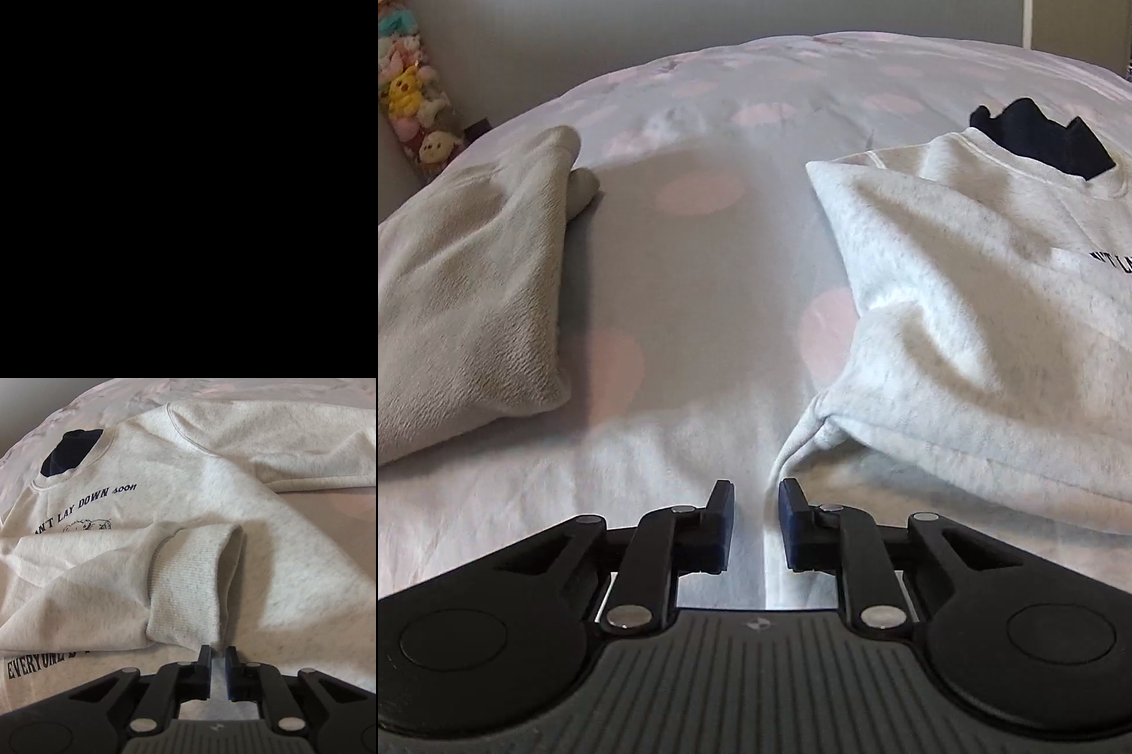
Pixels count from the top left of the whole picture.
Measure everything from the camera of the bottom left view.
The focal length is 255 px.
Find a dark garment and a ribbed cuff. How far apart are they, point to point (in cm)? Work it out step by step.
Dark garment: pixel (71, 453), depth ≈ 31.2 cm
Ribbed cuff: pixel (186, 584), depth ≈ 15.0 cm
Offset in the image plane ≈ 30.7 cm
Depth offset = 31.2 - 15.0 = 16.2 cm
Total distance = √(offset in the image plane² + depth offset²) = √(30.7² + 16.2²) = 34.7 cm
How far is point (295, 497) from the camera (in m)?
0.218
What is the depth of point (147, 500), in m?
0.257
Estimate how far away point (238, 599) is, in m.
0.159
